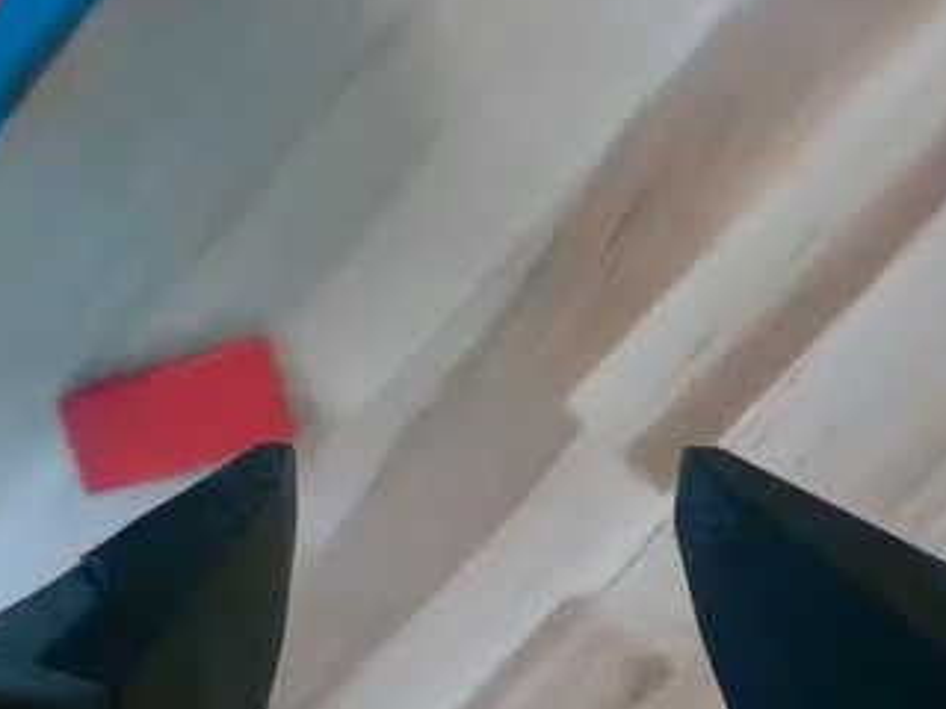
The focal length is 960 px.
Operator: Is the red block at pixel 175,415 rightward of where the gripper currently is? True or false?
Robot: False
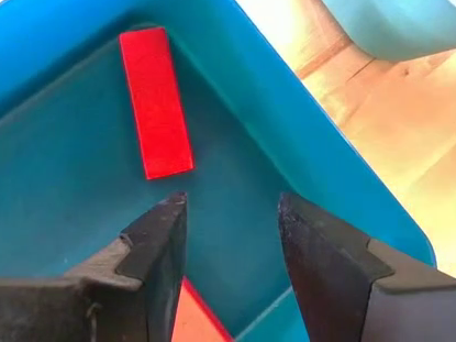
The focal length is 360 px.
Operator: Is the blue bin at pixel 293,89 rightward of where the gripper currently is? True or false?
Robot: True
